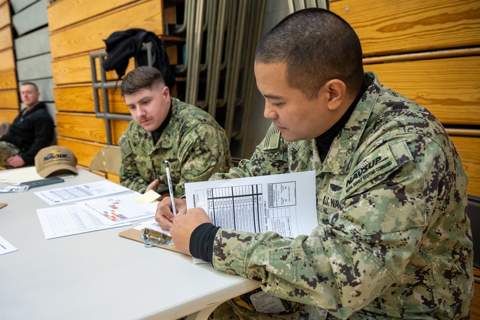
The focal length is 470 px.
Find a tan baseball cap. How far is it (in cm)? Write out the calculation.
Pixel: (55, 160)
Endpoints: (35, 162), (76, 159)
Size in the image = √((76 - 35)² + (162 - 159)²) = 41 px
True size ≈ 14.7 cm
Depth = focal length · true size / size in the image = 470 · 14.7 / 41 = 168.5 cm
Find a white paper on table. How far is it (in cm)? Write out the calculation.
Pixel: (259, 202)
Endpoints: (186, 198), (316, 206)
Size in the image = √((316 - 186)² + (206 - 198)²) = 130 px
True size ≈ 26.3 cm
Depth = focal length · true size / size in the image = 470 · 26.3 / 130 = 95.1 cm
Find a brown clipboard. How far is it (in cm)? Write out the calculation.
Pixel: (138, 238)
Endpoints: (120, 232), (177, 251)
Size in the image = √((177 - 120)² + (251 - 232)²) = 60 px
True size ≈ 13.0 cm
Depth = focal length · true size / size in the image = 470 · 13.0 / 60 = 101.8 cm
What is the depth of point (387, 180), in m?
0.791
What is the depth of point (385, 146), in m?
0.821
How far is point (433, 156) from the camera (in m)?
0.797
